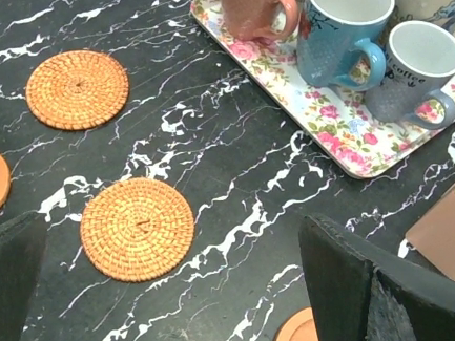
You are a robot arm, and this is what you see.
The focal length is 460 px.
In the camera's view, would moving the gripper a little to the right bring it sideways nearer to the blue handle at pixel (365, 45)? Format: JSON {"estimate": "yes"}
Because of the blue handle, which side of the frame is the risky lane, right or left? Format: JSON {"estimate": "right"}
